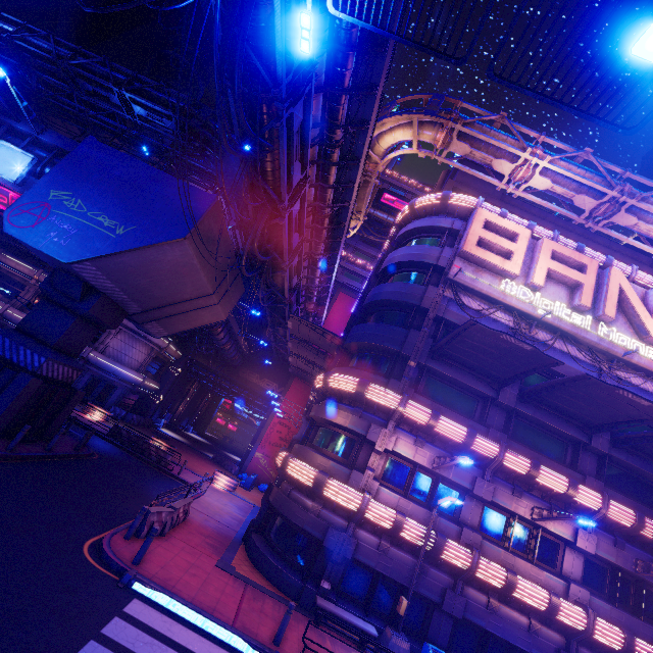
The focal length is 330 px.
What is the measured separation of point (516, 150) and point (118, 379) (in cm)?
3809

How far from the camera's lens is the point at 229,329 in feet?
109

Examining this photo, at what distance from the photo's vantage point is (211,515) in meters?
18.2

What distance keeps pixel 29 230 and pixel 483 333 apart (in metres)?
20.0

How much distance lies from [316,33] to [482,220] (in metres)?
12.8

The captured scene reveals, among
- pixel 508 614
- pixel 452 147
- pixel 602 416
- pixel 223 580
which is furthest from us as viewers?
pixel 452 147

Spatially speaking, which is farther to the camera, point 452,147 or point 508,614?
point 452,147

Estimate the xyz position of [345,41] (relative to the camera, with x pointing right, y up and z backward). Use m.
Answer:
(0.66, 9.97, -11.41)

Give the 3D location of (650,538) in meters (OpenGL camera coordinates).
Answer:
(14.63, -9.56, -14.75)

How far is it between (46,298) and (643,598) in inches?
1228

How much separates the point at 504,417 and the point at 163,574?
16.1 m

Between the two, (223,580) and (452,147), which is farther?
(452,147)

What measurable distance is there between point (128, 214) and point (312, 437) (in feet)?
47.1

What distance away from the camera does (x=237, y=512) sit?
70.6 feet

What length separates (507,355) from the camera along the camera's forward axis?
14.6 metres

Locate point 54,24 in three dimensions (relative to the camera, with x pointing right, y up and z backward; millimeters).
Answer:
(-32922, 36505, -39531)

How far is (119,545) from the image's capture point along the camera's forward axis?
10.6 m

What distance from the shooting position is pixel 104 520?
1209cm

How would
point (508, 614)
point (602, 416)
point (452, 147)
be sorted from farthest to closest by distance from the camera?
point (452, 147)
point (602, 416)
point (508, 614)

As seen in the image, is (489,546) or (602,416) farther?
(602,416)

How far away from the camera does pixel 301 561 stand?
1427 centimetres

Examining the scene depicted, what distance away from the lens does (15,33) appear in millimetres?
25000

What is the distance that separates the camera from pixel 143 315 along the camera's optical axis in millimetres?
19766
